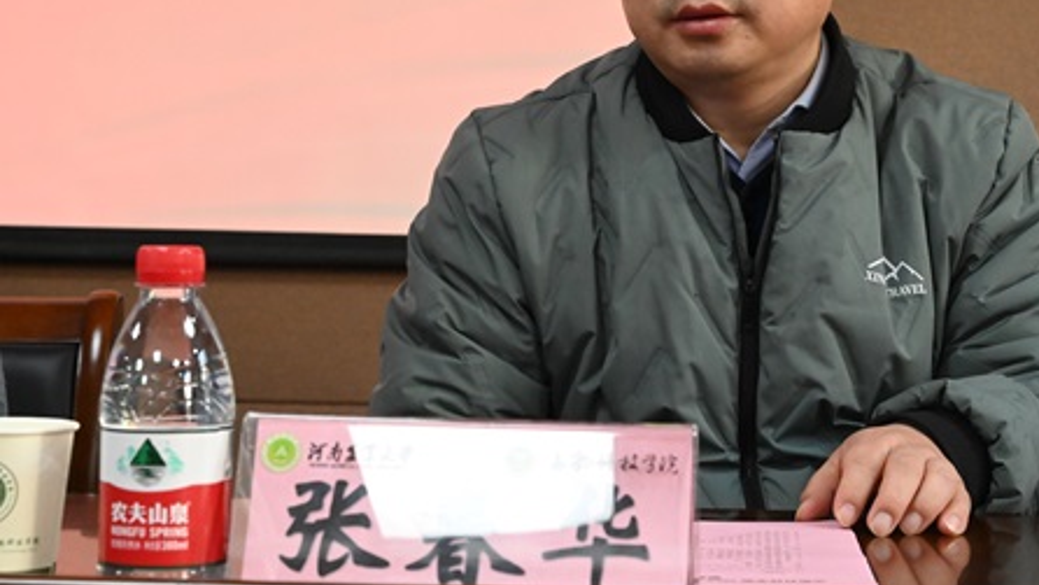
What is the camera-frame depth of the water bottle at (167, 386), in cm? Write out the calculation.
Edges: (167, 244), (167, 569)
True span parallel to the image plane ≈ 15.7 cm
Span in pixels = 569 − 244 = 325 px
Focal length ≈ 2130 px
Depth = focal length × true span / span in pixels = 2130 × 15.7 / 325 = 102.9 cm
